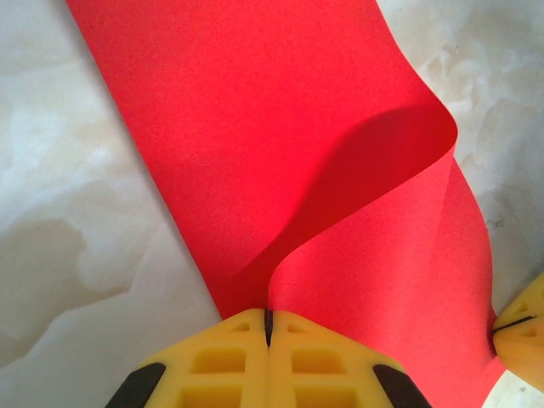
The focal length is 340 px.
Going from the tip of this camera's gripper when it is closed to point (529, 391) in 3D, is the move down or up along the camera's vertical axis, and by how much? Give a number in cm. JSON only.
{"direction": "down", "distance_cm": 4.4}

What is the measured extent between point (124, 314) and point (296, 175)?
62mm

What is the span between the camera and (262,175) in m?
0.100

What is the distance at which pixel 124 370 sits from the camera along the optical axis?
0.086 meters

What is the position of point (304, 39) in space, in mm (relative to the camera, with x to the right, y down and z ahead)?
(12, -54, 107)

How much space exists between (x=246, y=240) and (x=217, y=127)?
33 millimetres

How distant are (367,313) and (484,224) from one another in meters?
0.066

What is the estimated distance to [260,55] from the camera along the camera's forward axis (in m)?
0.101

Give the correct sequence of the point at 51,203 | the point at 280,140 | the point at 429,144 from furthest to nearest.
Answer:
1. the point at 429,144
2. the point at 280,140
3. the point at 51,203

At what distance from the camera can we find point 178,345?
7.1cm

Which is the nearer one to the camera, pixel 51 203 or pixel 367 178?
pixel 51 203

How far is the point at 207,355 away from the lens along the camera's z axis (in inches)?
2.79

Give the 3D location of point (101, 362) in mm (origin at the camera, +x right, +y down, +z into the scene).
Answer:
(-42, 39, 84)

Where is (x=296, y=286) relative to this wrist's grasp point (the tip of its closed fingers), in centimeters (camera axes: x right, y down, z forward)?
(0.8, -1.0, 0.8)

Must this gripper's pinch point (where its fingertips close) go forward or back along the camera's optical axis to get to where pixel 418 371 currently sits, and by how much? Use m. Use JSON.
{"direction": "forward", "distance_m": 0.026}

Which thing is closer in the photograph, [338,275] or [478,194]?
[338,275]

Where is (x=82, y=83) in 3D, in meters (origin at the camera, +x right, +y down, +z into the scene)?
(-0.047, -0.032, 0.085)

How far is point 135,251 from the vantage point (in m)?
0.088

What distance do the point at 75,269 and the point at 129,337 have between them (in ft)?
0.073

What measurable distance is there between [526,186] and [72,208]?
17.5 cm

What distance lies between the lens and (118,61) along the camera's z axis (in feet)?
0.286

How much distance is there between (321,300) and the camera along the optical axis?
0.105m

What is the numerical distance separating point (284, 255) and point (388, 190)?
4.5cm

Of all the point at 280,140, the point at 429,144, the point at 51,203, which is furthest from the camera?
the point at 429,144

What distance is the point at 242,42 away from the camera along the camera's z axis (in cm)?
9.9

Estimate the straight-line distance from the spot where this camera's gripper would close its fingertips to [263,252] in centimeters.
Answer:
2.1
